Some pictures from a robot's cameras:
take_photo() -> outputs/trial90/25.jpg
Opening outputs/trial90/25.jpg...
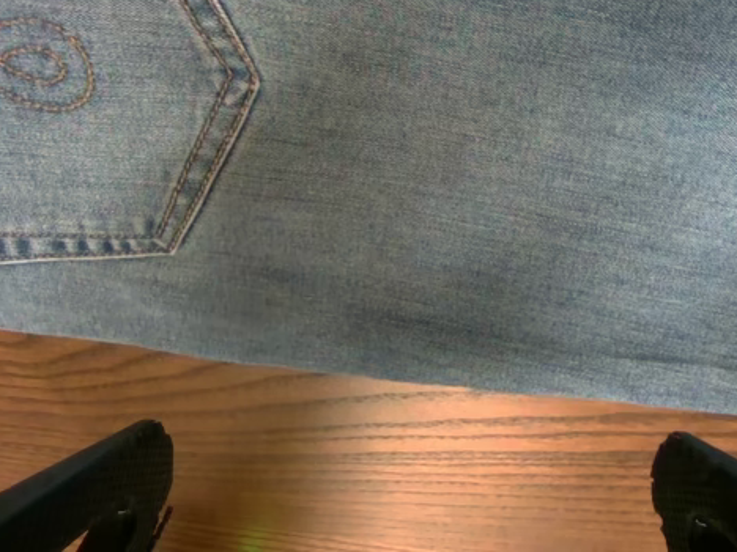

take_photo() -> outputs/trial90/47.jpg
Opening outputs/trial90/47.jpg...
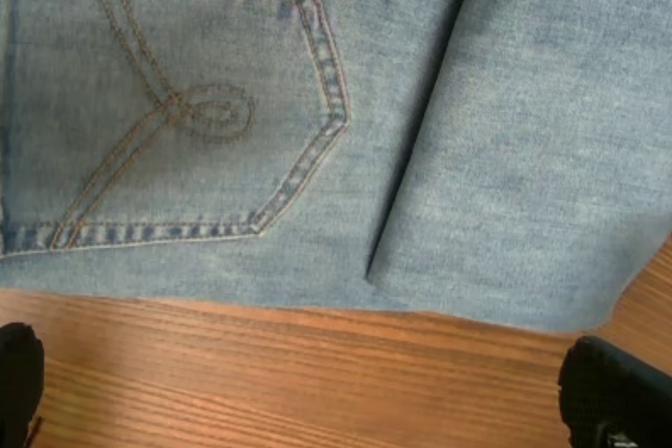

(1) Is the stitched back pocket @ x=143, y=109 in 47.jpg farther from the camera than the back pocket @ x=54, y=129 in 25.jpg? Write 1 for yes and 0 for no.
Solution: 1
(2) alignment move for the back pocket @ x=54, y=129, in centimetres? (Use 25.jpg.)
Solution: 11.2 cm left, then 4.2 cm up
